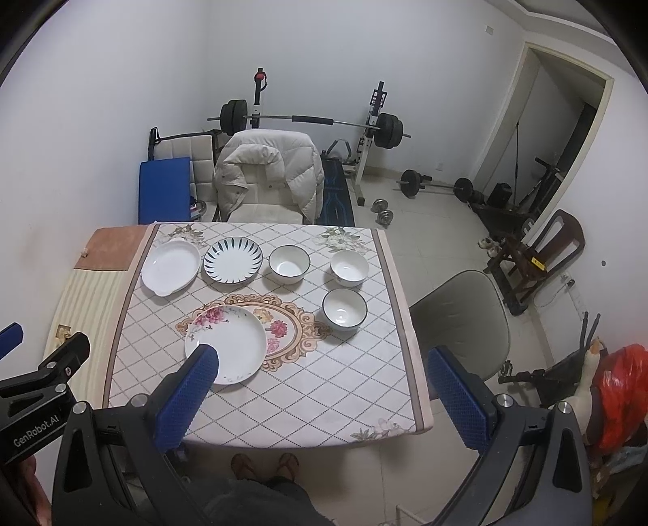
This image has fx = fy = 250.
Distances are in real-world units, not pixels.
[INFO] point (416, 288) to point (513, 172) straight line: 240 cm
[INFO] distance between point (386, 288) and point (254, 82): 203 cm
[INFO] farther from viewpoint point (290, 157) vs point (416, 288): point (416, 288)
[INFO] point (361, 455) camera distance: 99 cm
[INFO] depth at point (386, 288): 73 cm
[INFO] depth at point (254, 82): 160 cm
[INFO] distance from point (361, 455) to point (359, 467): 7 cm
